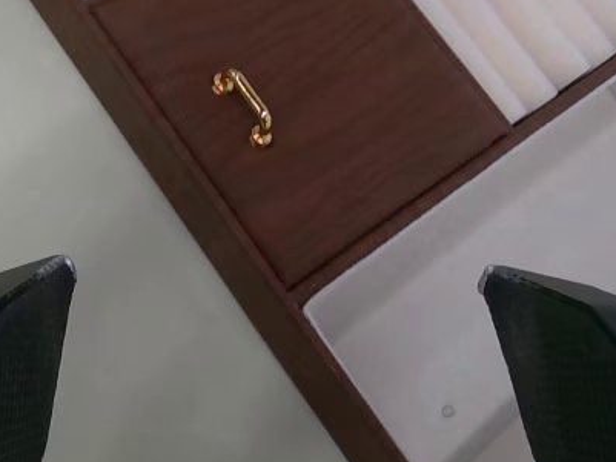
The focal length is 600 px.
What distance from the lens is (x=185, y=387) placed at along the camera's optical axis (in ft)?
0.47

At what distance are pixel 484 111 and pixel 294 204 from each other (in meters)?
0.06

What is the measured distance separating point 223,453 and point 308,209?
0.06 m

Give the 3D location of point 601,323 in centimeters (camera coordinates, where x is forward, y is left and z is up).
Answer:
(7.7, -3.5, -1.1)

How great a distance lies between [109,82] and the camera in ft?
0.47

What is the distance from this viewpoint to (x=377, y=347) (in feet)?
0.54

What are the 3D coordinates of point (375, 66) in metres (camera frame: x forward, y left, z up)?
(0.155, -0.017, 0.042)

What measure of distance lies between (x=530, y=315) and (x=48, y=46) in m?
0.14

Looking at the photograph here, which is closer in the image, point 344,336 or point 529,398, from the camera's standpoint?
point 529,398

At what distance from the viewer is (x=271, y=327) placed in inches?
5.70

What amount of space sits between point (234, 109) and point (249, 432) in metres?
0.08

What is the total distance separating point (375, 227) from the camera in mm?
142

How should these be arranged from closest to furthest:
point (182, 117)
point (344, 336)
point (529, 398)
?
point (529, 398) < point (182, 117) < point (344, 336)

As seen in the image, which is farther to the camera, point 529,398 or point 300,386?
point 300,386

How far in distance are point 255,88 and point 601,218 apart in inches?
4.89

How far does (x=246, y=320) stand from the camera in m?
0.15

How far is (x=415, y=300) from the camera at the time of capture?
171 millimetres

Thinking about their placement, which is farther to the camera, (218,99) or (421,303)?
(421,303)

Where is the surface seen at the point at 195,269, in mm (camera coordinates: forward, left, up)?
(153, 29, -10)

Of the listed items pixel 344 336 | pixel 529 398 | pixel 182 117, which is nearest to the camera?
pixel 529 398

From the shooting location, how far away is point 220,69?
13.9cm

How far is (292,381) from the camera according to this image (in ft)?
0.50

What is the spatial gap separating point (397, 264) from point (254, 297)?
4.8cm
